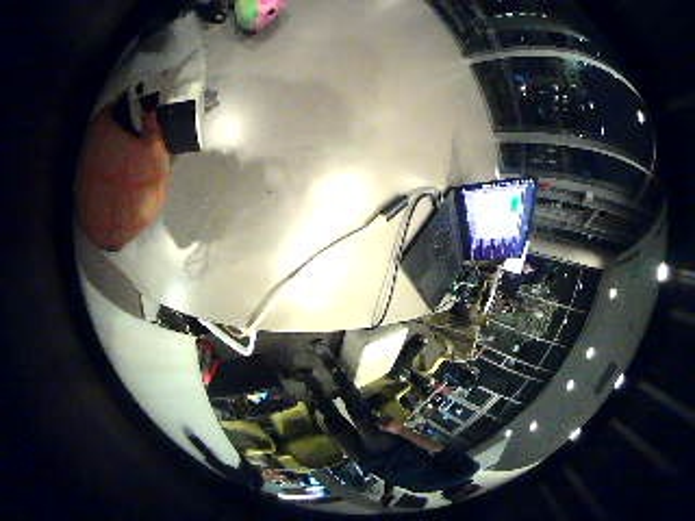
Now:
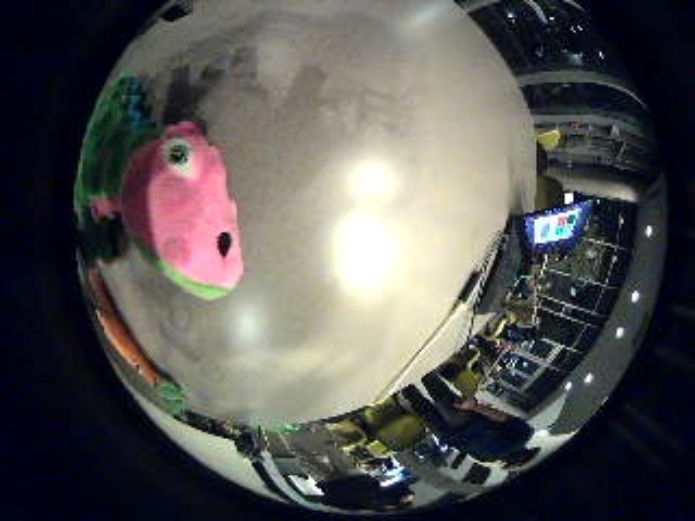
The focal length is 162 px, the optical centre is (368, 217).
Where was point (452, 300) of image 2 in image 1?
[369, 211]
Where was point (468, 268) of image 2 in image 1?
[393, 184]
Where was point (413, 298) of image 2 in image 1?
[328, 149]
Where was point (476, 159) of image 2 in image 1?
[414, 105]
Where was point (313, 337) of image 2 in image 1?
[236, 109]
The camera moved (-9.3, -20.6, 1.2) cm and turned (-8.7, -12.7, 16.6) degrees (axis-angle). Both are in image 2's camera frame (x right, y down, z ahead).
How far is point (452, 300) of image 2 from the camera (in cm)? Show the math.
Same point in image 1: (369, 211)
Lens distortion: too large to triangulate
Depth by eye ≈ 24.0 cm
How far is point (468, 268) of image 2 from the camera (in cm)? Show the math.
Same point in image 1: (393, 184)
Lens distortion: too large to triangulate
Depth by eye ≈ 24.6 cm
